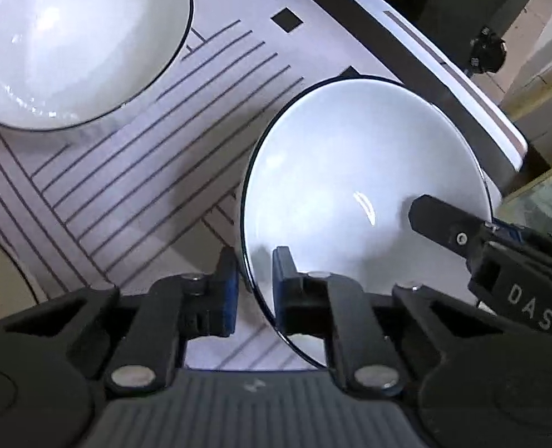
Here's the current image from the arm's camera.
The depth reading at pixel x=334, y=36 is 241 millimeters.
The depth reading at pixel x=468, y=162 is 175 millimeters.
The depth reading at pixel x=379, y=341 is 74 millimeters.
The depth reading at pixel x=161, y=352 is 69 millimeters.
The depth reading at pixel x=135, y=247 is 199 millimeters.
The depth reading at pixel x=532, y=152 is 1034 millimeters.
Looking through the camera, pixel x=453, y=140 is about 175 millimeters away.
